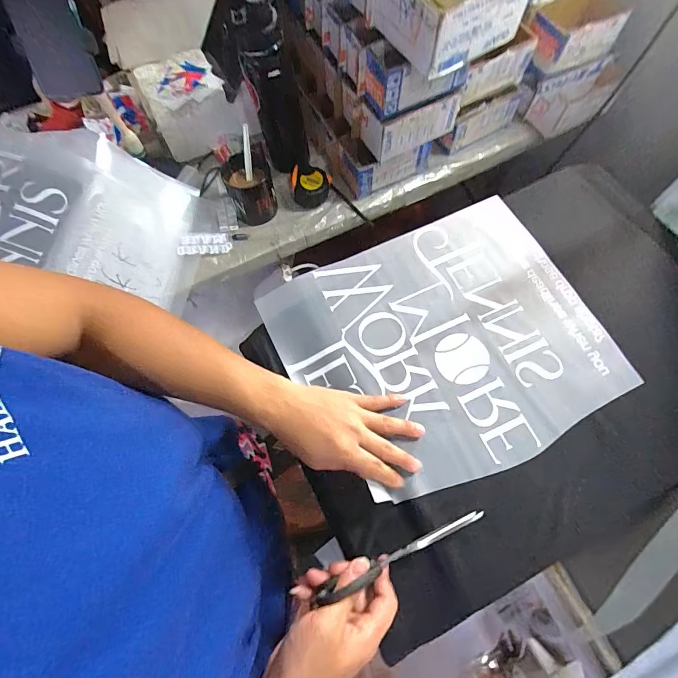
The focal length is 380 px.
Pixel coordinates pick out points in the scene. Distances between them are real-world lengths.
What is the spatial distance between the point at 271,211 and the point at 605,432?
0.625m

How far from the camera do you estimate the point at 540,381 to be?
1.515 feet

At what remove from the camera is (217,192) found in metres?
0.751

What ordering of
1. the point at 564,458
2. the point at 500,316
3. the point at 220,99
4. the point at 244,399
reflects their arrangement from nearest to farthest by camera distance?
the point at 244,399 → the point at 564,458 → the point at 500,316 → the point at 220,99

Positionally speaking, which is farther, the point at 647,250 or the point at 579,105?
the point at 579,105

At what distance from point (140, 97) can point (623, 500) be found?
98.4 centimetres

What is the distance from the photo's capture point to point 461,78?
594mm

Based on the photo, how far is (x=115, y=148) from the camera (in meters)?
0.635

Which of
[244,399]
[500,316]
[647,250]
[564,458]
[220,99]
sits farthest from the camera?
[220,99]

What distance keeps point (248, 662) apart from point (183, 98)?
82.9cm

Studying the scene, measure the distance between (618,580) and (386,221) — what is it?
65.9 centimetres

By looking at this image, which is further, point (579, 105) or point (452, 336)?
point (579, 105)

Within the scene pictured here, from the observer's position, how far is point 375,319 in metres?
0.500

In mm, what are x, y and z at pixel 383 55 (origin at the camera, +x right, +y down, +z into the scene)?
(66, -415, 559)

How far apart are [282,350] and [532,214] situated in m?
0.432

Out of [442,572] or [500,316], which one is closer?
[442,572]

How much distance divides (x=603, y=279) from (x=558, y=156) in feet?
1.234

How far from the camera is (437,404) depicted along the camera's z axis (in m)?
0.456

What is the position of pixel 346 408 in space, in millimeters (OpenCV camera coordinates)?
(8, 74, 408)

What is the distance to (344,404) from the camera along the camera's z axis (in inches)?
16.22

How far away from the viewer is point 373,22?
53.0 cm

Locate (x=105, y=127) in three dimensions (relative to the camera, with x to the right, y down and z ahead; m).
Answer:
(-0.464, -0.421, 0.760)

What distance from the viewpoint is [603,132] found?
0.767 m
